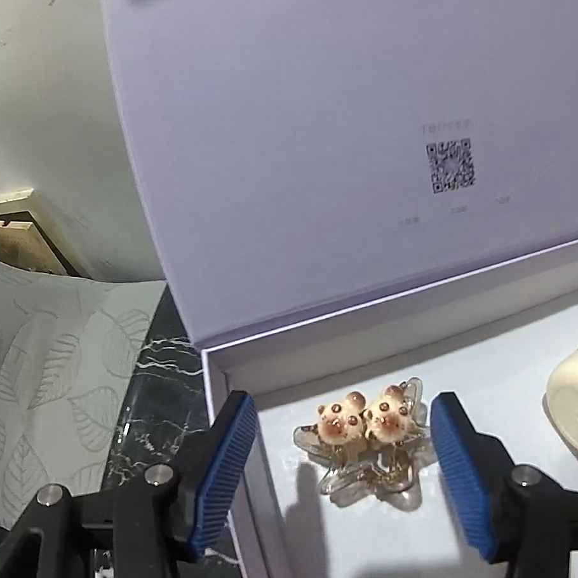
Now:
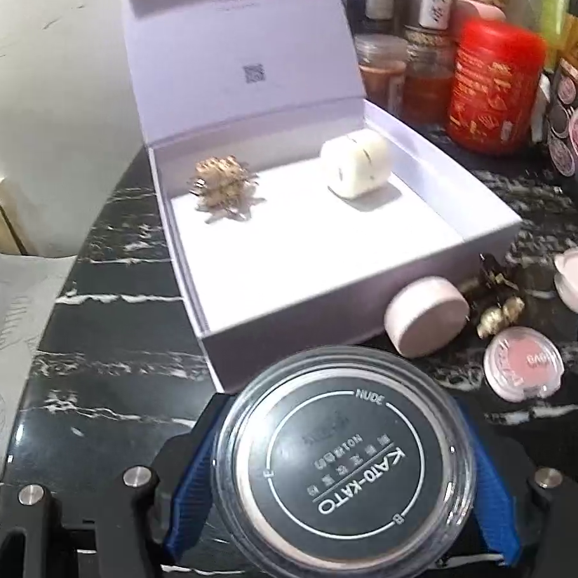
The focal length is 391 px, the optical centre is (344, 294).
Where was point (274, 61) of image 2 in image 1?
[495, 136]
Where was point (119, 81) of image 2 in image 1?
hidden
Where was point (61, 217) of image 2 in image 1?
[110, 237]
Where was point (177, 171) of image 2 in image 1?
[267, 372]
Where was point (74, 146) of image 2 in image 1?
[115, 160]
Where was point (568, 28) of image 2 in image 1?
out of view
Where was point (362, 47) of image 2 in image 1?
out of view
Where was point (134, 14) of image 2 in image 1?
out of view
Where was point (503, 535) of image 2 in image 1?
on the gripper
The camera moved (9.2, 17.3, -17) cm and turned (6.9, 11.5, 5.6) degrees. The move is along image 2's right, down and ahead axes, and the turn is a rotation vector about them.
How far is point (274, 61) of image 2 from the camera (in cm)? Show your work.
In image 1: (495, 136)
Lens distortion: too large to triangulate
Estimated depth ≈ 32.2 cm
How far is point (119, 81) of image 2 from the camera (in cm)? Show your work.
In image 1: hidden, so can't triangulate
Estimated depth ≈ 47.7 cm
